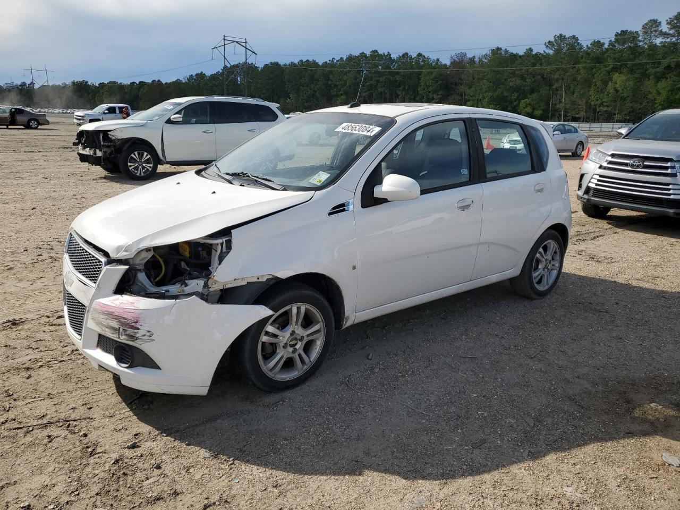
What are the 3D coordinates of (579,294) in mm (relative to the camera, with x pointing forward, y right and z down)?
(6191, 2569, 424)

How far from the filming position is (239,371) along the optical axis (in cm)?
371

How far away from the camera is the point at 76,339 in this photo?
12.1ft

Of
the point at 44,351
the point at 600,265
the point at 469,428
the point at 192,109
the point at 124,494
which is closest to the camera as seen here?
the point at 124,494

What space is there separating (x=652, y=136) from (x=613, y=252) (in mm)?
3364

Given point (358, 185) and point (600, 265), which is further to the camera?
point (600, 265)

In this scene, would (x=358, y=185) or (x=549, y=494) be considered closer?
(x=549, y=494)

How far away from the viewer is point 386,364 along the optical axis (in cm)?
440

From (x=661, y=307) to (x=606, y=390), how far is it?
7.33 ft

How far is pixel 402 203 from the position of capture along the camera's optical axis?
433 cm

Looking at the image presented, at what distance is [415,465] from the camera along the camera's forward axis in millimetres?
3223

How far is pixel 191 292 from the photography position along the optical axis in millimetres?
3400

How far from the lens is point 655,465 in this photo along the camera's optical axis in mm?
3291

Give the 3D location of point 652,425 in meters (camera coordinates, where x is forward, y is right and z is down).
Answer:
(3.71, 2.01, 1.10)

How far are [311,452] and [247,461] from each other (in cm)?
37

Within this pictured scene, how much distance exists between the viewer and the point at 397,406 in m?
3.82

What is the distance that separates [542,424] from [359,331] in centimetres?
180

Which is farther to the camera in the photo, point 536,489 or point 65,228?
point 65,228

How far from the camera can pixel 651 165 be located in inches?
364

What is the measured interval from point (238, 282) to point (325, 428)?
1036mm

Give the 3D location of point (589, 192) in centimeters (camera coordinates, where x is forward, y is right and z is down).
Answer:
(1006, 435, -109)

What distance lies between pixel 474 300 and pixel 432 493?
3.13m

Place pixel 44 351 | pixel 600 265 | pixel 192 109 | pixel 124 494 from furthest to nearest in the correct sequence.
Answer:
pixel 192 109, pixel 600 265, pixel 44 351, pixel 124 494
